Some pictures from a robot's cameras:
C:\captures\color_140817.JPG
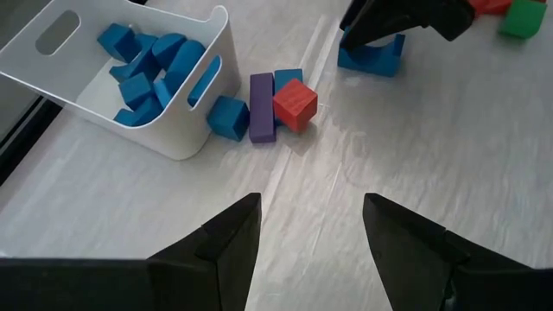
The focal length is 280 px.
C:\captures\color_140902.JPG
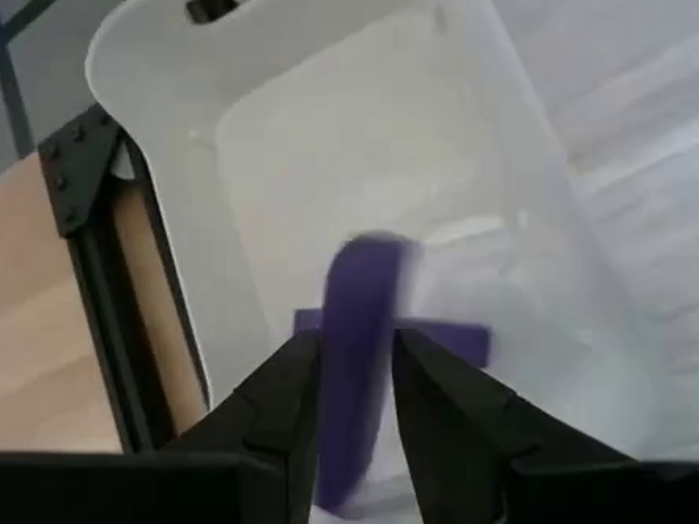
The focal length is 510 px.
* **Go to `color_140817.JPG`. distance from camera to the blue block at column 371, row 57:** 12 inches
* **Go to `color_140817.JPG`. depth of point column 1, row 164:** 12 inches
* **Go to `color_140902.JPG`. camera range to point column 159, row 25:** 8 inches
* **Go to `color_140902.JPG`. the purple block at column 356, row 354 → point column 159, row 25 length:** 6 inches
